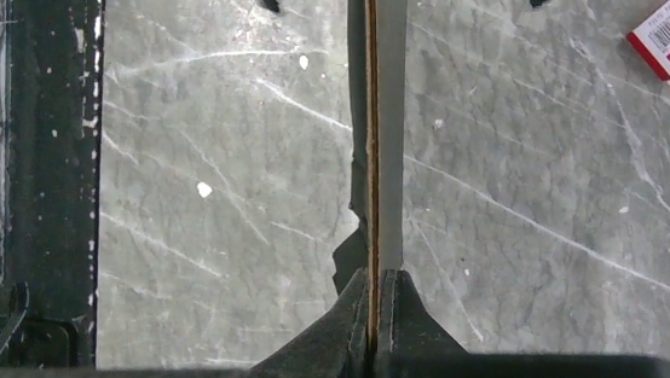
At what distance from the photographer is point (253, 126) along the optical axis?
1.167 ft

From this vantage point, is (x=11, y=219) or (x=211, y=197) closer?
(x=211, y=197)

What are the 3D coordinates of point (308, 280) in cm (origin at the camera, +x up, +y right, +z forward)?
(-6.2, -1.7, 35.4)

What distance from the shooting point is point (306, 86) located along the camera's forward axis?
0.35 metres

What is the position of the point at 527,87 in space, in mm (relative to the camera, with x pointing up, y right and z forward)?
(64, 122, 322)

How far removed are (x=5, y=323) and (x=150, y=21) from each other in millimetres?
229

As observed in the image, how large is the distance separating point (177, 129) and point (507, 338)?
0.26 m

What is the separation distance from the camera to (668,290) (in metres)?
0.31

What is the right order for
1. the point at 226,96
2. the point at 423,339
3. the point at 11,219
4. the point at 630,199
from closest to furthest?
the point at 423,339, the point at 630,199, the point at 226,96, the point at 11,219

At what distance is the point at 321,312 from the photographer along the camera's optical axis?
0.35m

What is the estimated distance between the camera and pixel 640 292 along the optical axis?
0.31 meters

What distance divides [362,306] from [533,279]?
252mm

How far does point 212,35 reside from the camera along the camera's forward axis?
358 mm

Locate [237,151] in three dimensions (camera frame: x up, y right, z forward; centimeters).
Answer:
(2.4, -6.3, 35.8)

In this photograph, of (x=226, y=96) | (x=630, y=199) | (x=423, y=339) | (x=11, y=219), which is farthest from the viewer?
(x=11, y=219)

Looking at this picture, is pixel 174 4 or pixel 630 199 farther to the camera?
pixel 174 4

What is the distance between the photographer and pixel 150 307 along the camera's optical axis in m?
0.38

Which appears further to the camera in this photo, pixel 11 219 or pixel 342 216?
pixel 11 219

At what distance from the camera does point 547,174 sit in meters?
0.32

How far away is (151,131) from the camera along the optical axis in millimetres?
368

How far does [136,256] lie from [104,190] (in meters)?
0.05

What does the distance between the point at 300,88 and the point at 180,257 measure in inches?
5.50

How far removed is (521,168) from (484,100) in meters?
0.05
